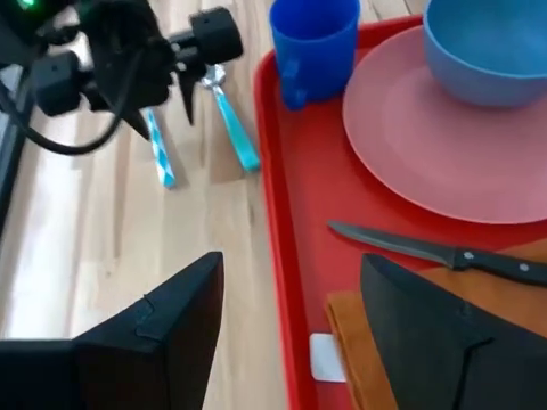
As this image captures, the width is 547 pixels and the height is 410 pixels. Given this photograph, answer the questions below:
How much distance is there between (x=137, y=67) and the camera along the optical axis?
0.277 meters

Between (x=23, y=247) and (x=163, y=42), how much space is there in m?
0.273

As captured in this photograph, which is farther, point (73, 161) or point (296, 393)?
point (73, 161)

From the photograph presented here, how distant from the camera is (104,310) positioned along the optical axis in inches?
13.52

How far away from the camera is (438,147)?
368mm

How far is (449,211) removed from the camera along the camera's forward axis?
322 millimetres

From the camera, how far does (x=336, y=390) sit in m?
0.286

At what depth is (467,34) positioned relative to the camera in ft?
1.289

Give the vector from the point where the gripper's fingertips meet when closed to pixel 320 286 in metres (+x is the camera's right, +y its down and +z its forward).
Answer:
(0.034, 0.051, 0.215)

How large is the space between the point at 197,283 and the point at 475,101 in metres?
0.358

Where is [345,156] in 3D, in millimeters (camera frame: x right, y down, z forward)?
(74, -50, 381)

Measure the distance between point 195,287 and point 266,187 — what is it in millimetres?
280

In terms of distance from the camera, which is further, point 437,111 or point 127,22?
point 437,111

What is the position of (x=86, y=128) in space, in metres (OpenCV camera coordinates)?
(-0.233, -0.095, 0.451)

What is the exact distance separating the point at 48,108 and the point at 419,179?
1.116ft

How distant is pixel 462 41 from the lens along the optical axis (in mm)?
393

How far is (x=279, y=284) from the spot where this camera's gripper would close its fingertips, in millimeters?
208

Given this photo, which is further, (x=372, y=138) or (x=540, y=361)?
(x=372, y=138)

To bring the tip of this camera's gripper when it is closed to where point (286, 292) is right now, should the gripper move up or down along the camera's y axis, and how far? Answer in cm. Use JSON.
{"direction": "down", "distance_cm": 5.3}

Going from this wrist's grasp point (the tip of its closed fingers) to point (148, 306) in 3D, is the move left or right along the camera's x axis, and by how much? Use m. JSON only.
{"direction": "left", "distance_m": 0.032}

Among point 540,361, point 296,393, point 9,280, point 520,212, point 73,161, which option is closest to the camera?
point 540,361

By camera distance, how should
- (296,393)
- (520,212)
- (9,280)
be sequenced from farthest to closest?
(9,280), (520,212), (296,393)

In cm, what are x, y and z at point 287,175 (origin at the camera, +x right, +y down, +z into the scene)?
(1.4, -3.0, 37.9)

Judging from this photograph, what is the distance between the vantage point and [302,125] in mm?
406

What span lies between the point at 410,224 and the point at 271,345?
164 mm

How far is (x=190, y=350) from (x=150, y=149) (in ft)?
1.248

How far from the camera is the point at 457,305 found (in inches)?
2.88
